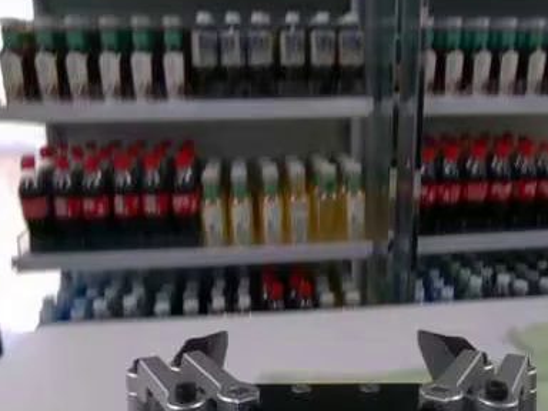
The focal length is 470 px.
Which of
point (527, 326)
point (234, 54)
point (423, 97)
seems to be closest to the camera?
point (527, 326)

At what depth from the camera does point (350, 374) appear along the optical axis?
52.7 centimetres

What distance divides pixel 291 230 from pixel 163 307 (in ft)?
1.28

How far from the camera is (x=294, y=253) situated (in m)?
1.19

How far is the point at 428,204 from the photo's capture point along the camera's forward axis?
122.1 cm

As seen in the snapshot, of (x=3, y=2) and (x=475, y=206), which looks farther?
(x=3, y=2)

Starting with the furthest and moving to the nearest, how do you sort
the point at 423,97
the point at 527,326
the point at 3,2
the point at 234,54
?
the point at 3,2 → the point at 234,54 → the point at 423,97 → the point at 527,326

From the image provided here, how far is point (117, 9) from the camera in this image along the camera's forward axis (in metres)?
1.42

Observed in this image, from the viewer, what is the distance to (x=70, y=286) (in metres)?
1.37

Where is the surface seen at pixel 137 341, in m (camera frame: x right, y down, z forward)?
(-0.177, 0.177, 0.613)

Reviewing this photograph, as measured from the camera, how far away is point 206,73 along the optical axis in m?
1.16

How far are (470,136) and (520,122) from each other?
25.3 cm

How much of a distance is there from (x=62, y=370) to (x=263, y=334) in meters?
0.24

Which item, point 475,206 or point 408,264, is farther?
point 475,206

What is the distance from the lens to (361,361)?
55.1 cm

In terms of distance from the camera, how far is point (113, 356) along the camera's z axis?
0.58m

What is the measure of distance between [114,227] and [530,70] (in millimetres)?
1134

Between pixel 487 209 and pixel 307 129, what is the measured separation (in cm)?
59.1

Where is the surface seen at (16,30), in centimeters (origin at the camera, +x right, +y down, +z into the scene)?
(-58.2, -39.4, 110.8)

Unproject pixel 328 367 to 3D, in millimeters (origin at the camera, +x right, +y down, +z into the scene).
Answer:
(65, 189, 540)

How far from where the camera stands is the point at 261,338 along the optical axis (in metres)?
0.61

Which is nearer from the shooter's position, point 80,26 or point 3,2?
point 80,26

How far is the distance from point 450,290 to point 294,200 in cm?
50.2
